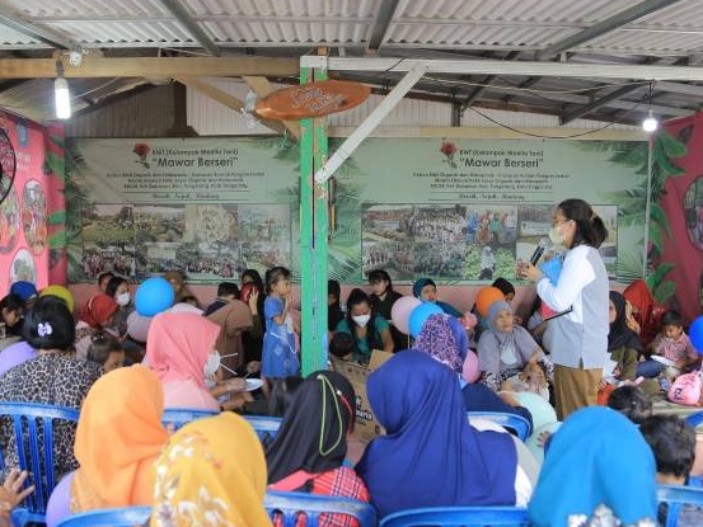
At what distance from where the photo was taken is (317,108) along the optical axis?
13.8 feet

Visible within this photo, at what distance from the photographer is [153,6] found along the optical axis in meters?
3.63

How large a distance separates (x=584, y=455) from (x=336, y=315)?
18.6 ft

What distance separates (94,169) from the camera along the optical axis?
796cm

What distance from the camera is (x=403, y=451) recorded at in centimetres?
209

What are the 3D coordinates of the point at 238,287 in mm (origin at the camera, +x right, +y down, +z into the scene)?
(-1184, 253, 7585)

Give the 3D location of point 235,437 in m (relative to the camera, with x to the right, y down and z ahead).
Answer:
(-0.26, 0.39, 1.62)

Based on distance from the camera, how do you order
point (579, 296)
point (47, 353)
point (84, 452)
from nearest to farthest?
1. point (84, 452)
2. point (47, 353)
3. point (579, 296)

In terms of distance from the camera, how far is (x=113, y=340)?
3770 millimetres

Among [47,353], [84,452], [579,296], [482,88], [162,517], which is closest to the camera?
[162,517]

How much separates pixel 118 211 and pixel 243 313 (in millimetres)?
3278

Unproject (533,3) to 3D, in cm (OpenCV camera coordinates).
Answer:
(88, -126, 359)

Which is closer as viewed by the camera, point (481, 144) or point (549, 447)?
point (549, 447)

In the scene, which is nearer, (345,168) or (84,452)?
(84,452)

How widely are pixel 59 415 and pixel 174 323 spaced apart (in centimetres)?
92

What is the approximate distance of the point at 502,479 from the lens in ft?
6.78

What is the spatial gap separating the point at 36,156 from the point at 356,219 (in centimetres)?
340

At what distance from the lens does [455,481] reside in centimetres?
204

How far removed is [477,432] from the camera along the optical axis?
215cm

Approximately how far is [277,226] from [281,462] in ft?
20.0

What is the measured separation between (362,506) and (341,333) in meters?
4.30

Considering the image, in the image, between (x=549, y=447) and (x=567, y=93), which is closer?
(x=549, y=447)

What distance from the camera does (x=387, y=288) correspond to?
7.22 metres
